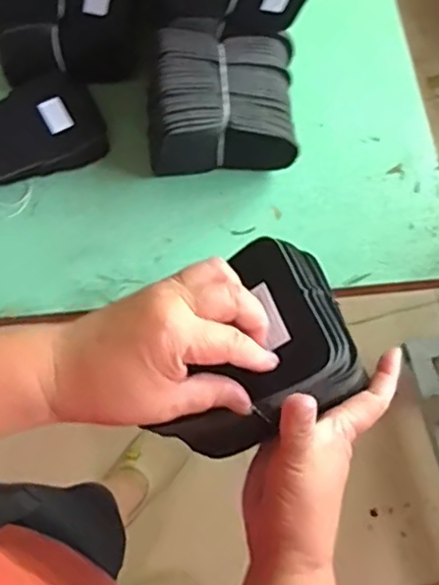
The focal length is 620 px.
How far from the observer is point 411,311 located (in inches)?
55.45

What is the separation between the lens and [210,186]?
662 millimetres

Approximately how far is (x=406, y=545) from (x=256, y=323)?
102.8cm

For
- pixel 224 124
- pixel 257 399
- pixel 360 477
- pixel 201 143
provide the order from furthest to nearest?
pixel 360 477, pixel 201 143, pixel 224 124, pixel 257 399

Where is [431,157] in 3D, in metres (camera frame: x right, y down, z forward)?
(0.230, -0.149, 0.672)

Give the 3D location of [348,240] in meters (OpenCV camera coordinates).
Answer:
(0.132, -0.056, 0.647)

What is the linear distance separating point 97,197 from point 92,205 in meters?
0.010

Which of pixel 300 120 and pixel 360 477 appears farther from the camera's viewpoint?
pixel 360 477

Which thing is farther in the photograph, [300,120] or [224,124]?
[300,120]

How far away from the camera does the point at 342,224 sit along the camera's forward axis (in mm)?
654

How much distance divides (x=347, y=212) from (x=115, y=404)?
0.388 m

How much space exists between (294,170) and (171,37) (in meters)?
0.194

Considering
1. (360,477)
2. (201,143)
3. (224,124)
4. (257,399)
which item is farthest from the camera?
(360,477)

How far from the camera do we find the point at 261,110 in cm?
60.3

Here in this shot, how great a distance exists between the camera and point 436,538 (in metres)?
1.244

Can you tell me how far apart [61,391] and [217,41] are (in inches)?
16.17

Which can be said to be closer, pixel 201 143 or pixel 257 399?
pixel 257 399

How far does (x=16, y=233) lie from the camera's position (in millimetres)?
647

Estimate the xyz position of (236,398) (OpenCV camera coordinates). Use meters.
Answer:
(0.010, 0.062, 0.389)

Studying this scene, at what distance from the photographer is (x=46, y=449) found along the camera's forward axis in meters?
1.249

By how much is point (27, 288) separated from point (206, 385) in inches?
12.56

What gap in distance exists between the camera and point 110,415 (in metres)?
0.359

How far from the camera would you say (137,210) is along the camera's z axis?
65.5cm
